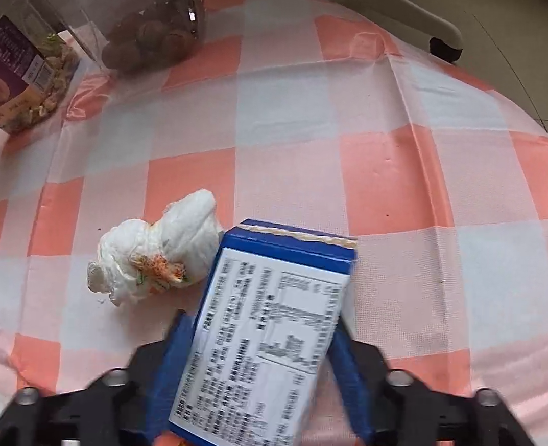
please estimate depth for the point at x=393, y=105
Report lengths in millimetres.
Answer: Close to 159 mm.
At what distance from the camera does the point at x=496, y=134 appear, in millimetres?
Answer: That's 145 mm.
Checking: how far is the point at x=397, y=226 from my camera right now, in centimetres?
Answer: Roughly 13.9 cm from the viewpoint.
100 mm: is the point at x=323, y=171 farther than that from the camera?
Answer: yep
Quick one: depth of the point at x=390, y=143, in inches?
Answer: Approximately 6.0 in.
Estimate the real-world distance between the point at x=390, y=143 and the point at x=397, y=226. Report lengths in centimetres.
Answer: Around 4.6 cm, point to point.
